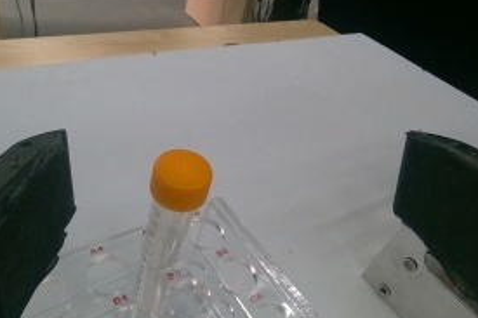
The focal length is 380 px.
<question>Width of the orange cap at <183, 172> please. (Unit: meters) Just the number.</question>
<answer>0.020</answer>
<question>Let me know the depth of the orange cap at <183, 172>. (Unit: meters) Just the number.</question>
<answer>0.129</answer>
